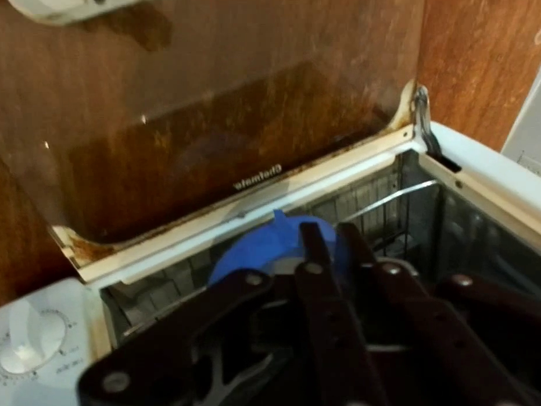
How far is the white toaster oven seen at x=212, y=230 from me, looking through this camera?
roughly 0.309m
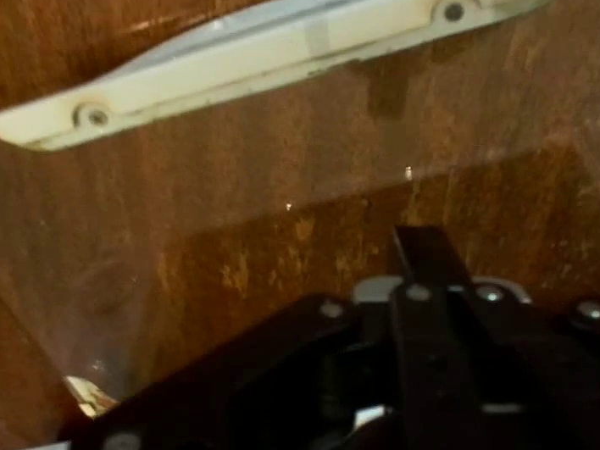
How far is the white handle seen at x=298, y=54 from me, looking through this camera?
roughly 0.190m
